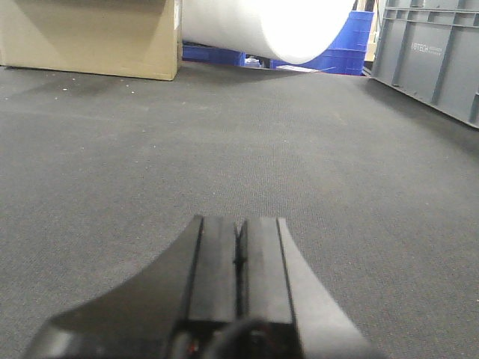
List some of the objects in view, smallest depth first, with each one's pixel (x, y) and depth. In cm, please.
1. gray plastic crate: [427, 50]; 93.6 cm
2. cardboard box: [132, 38]; 100.3 cm
3. white cylindrical roll: [296, 31]; 111.4 cm
4. blue plastic crate: [190, 52]; 136.6 cm
5. blue plastic crate: [355, 34]; 148.4 cm
6. blue plastic crate: [332, 60]; 152.1 cm

